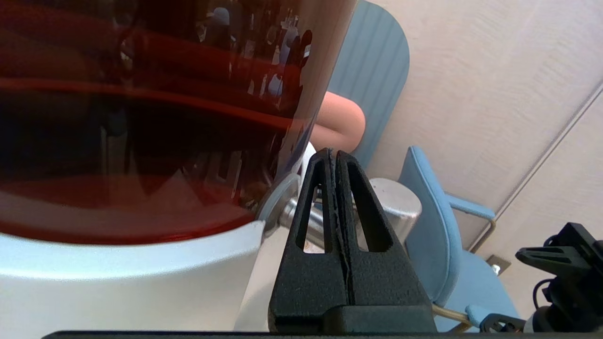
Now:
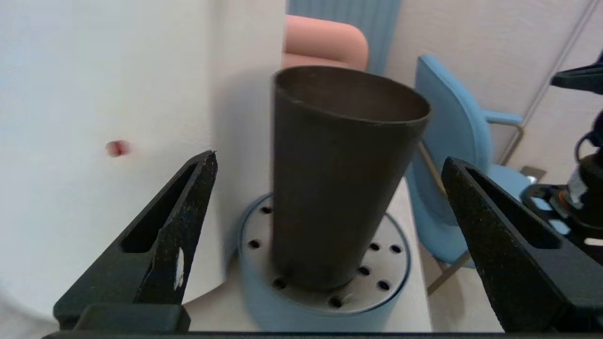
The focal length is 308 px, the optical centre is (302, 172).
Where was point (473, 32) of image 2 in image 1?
[462, 129]
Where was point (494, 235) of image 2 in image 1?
on the gripper
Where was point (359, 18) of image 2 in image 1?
[362, 96]
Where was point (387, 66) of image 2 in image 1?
[380, 141]
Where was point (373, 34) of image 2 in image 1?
[372, 112]
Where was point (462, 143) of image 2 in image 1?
[436, 248]
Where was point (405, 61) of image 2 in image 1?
[397, 141]
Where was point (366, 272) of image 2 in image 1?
out of view
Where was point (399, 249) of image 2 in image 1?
out of view
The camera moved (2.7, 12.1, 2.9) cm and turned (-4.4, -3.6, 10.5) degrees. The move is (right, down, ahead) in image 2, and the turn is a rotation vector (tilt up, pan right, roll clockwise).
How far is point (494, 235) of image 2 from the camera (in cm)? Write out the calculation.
In image 1: it moves with the camera, so can't triangulate
Depth by eye ~ 9.4 cm
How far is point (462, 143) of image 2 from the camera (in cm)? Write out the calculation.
In image 1: (436, 248)
Lens distortion: small
Corrected for the turn = (436, 248) rotated by (4.4, 3.6, -10.5) degrees = (467, 198)
Parallax in y = 198 - 143 = 55 px
Pixels from centre = 198 - 172 = 26 px
Depth = (focal length * move down - pixels from centre * move ahead) / parallax = (308 * 12.1 - 26 * 2.9) / 55 = (3726.8 - 75.4) / 55 = 3651.4 / 55 = 66.4 cm
